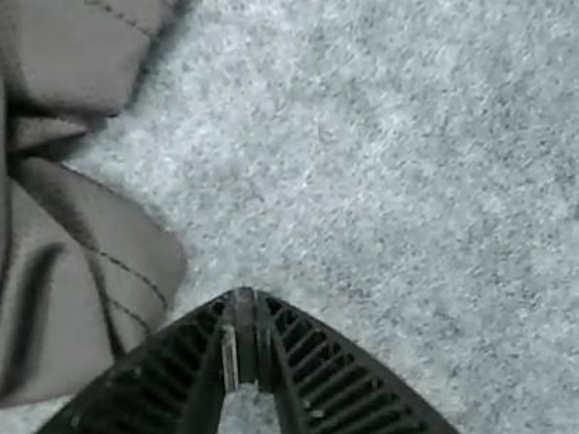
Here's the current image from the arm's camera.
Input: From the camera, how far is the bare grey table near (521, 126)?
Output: 17.2 centimeters.
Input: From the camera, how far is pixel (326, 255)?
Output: 16.4 centimeters.
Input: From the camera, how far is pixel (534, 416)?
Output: 18.8 centimeters.
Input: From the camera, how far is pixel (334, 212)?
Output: 16.2 centimeters.
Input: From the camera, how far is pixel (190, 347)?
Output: 11.2 centimeters.
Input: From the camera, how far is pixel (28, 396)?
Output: 12.7 centimeters.
